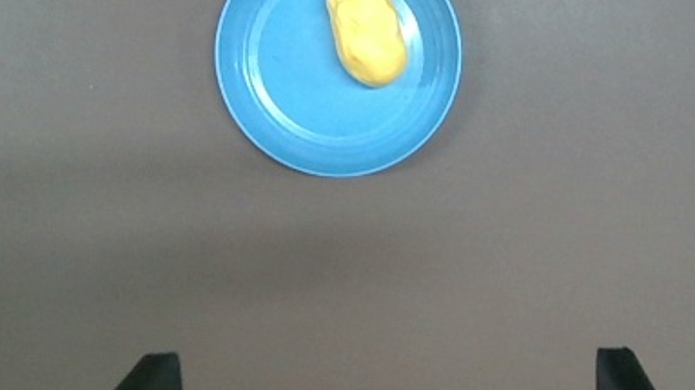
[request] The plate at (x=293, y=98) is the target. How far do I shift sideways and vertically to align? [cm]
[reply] 10.3 left, then 1.8 up
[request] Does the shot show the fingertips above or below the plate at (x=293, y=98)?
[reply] below
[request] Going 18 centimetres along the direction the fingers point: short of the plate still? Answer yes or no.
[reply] yes
